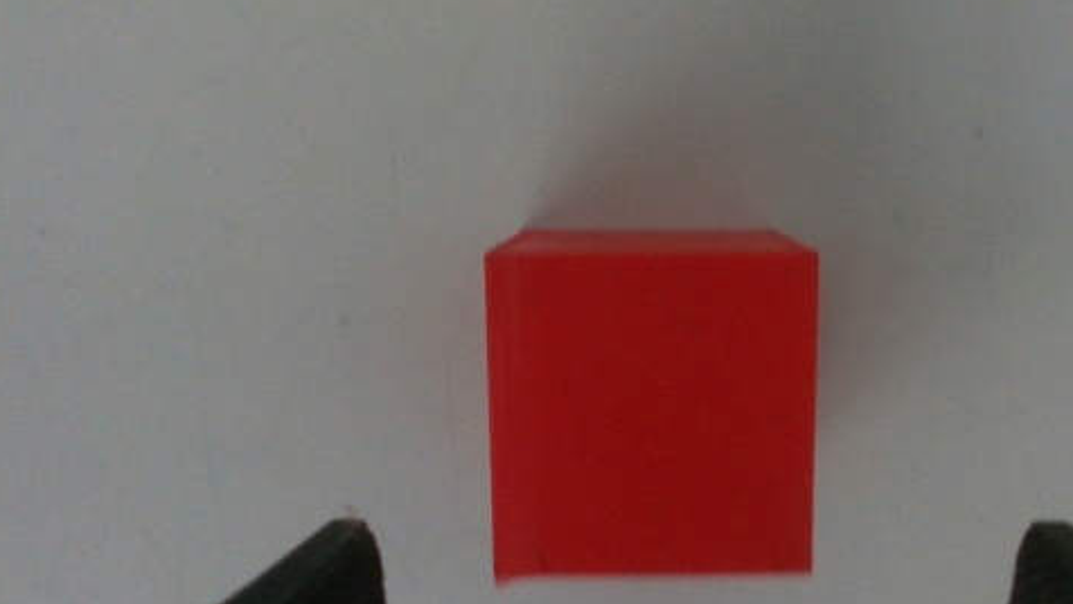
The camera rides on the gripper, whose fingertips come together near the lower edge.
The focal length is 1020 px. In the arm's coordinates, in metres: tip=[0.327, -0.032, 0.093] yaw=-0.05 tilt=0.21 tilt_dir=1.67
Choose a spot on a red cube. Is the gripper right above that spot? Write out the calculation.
Red cube: pixel (652, 406)
Where the gripper would land: (693, 508)
Gap right in the image ≈ -0.006 m
Gap up in the image ≈ 0.016 m
Image right, in the arm's axes = (cos(yaw), sin(yaw)) = (cos(-0.05), sin(-0.05)) = (0.999, -0.050)
Image up, in the arm's axes = (-sin(yaw), cos(yaw)) = (0.050, 0.999)
Move = gap right × image right + gap up × image up = -0.006 × (0.999, -0.050) + 0.016 × (0.050, 0.999) = (-0.005, 0.016) m
New position = tip + move = (0.327, -0.032) + (-0.005, 0.016) = (0.322, -0.016) m
Distance to move = √((-0.005)² + 0.016²) = 0.017 m
Lined up (within 0.02 m)? 0.017 < 0.02, so yes
